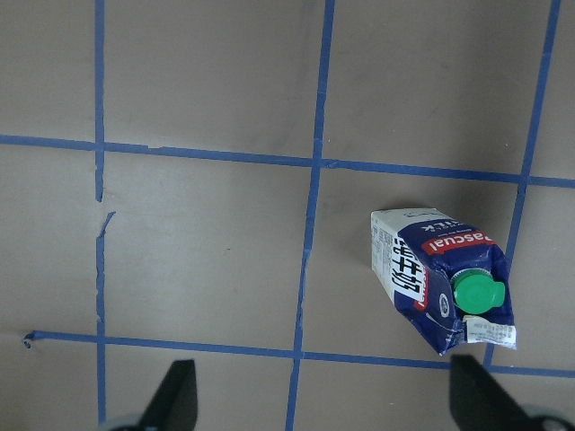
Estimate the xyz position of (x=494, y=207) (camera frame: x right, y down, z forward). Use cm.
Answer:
(23.5, -0.9, 47.8)

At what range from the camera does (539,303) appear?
0.502 m

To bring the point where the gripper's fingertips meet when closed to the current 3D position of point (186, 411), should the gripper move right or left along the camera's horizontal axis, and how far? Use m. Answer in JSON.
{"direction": "left", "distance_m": 0.044}

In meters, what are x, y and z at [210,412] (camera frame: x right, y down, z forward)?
(-0.101, 0.254, 0.537)

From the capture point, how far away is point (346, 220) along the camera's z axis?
483mm

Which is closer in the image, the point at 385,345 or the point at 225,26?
the point at 225,26

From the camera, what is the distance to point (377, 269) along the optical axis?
1.498 ft

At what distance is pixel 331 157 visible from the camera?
46.8cm

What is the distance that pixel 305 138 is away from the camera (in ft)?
1.521

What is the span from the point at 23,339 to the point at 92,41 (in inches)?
14.54

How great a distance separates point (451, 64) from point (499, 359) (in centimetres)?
35.9

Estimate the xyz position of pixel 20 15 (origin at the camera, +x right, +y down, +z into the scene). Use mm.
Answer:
(-286, -213, 440)

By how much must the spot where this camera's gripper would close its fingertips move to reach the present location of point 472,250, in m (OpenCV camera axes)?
(0.123, -0.032, 0.149)

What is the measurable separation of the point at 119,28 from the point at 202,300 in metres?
0.317

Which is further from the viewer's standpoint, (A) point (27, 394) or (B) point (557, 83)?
(A) point (27, 394)

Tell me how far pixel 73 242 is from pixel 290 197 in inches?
10.31

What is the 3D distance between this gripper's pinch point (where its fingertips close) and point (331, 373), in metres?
0.392

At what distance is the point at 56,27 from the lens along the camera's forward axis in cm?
44.2

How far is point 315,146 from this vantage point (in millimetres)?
465

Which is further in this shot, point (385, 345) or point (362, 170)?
point (385, 345)

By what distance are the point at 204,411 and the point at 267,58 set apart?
0.438 meters

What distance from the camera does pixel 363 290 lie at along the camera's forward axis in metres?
0.500

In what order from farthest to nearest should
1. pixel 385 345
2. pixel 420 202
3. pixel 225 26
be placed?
pixel 385 345, pixel 420 202, pixel 225 26

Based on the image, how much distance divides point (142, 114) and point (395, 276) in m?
0.318

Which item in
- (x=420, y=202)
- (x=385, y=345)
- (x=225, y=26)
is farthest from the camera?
(x=385, y=345)

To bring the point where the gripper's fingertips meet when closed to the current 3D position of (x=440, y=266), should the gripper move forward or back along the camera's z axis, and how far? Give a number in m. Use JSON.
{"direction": "forward", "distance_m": 0.145}

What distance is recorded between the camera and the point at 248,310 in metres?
0.507
